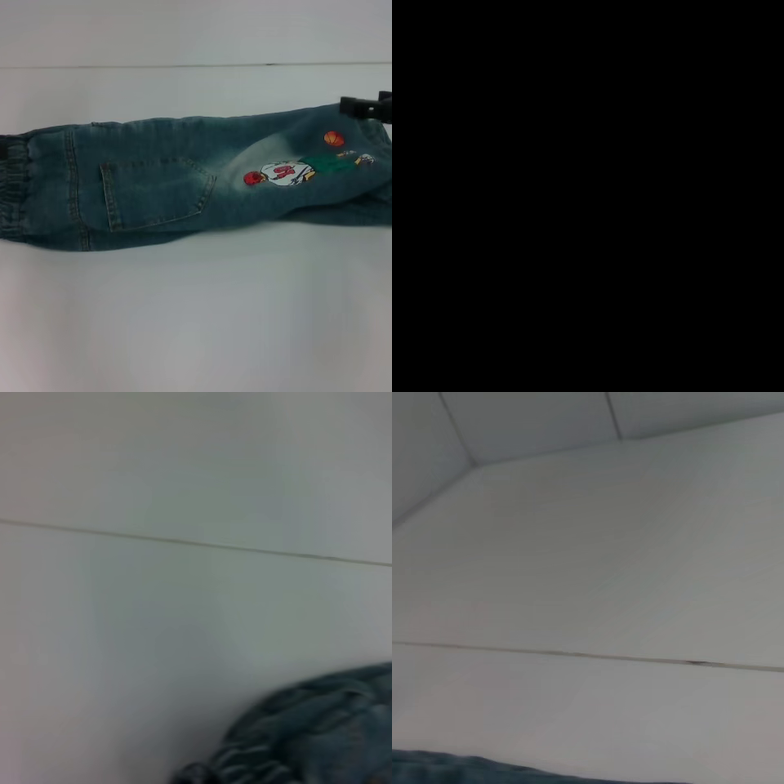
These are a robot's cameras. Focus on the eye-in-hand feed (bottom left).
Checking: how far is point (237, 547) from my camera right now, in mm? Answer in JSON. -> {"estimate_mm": 427}
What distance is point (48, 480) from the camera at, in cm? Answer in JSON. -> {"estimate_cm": 37.9}
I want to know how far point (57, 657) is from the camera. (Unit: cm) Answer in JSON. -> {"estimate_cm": 28.4}
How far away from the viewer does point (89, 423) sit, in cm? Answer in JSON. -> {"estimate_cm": 45.4}
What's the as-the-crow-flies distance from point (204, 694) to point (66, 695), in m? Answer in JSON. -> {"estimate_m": 0.087}
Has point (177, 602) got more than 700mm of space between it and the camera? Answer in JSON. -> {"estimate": false}
